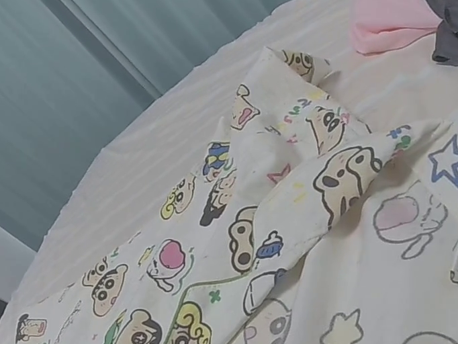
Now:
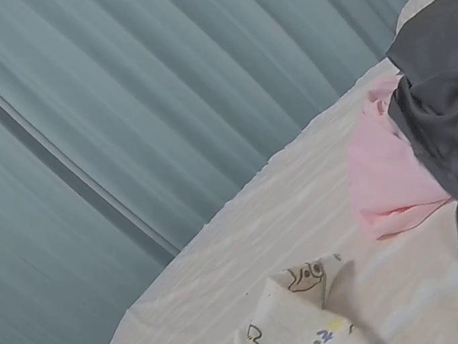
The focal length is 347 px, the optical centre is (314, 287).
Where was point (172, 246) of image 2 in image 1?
[157, 91]
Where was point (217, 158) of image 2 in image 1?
[220, 7]
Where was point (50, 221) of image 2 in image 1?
[33, 54]
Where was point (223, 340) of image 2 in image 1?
[205, 138]
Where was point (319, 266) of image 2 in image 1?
[310, 59]
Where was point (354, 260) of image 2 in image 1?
[341, 71]
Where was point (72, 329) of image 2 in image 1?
[43, 170]
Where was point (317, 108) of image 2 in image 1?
out of view
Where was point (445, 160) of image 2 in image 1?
out of view
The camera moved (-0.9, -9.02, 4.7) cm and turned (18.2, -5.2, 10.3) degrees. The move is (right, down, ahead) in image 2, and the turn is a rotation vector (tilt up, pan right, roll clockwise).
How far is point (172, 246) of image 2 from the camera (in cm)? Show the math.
Match in image 1: (157, 91)
Lens distortion: too large to triangulate
Estimated depth ≈ 156.6 cm
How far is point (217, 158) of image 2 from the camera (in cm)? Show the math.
Match in image 1: (220, 7)
Lens distortion: too large to triangulate
Estimated depth ≈ 137.8 cm
